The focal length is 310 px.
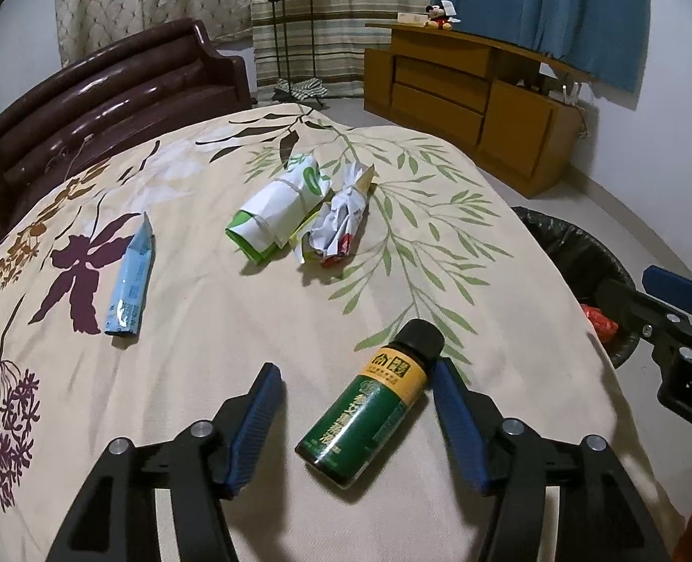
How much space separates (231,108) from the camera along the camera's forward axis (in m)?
1.672

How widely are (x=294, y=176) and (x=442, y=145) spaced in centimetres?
16.3

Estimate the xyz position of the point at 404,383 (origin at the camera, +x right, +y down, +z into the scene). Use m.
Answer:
(0.020, 0.035, 0.100)

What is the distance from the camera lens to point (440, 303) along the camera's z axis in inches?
5.63

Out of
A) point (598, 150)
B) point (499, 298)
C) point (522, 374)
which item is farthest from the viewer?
point (598, 150)

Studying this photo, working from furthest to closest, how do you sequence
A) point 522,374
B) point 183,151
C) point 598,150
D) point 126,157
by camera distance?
point 598,150, point 126,157, point 183,151, point 522,374

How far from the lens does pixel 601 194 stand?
1.222m

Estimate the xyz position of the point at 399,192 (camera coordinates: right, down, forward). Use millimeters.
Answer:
(37, -61, 202)

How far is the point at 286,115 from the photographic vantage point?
14.68 inches

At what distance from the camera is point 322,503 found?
89 mm

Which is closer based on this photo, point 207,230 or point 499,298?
point 499,298

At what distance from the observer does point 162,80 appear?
1542 millimetres

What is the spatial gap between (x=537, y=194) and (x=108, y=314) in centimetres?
162.7

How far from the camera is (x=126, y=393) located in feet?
0.370

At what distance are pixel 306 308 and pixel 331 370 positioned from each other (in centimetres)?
3.5

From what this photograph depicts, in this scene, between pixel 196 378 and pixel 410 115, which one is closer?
pixel 196 378

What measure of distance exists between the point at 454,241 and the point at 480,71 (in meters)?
1.391

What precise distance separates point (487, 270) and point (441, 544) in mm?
135

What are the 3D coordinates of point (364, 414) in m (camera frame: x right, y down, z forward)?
(0.006, 0.043, 0.092)

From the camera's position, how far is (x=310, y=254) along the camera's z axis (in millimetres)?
150

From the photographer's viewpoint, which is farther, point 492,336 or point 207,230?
point 207,230

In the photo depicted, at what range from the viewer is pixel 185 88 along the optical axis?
1.656 metres

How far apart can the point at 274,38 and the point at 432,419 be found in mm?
2591
